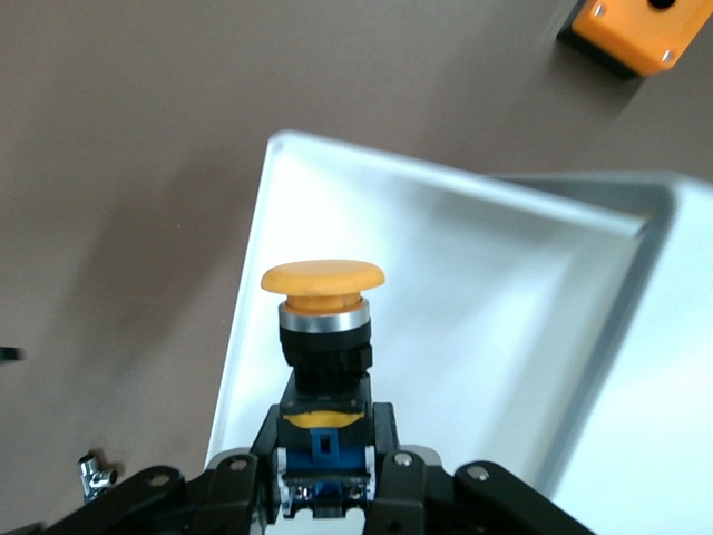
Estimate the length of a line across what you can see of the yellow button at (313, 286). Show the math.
True span: about 3.5 cm
Opposite edges: (267, 289), (381, 283)
Apparent span = sqrt((381 - 267)^2 + (289 - 283)^2) = 114 px
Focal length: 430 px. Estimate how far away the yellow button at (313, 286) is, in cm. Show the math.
Distance = focal length * true span / apparent span = 430 * 3.5 / 114 = 13.2 cm
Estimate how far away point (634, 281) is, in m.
0.181
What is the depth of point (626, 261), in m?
0.188
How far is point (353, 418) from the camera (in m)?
0.126
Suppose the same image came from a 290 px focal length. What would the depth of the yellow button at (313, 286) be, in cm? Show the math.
Distance = focal length * true span / apparent span = 290 * 3.5 / 114 = 8.9 cm
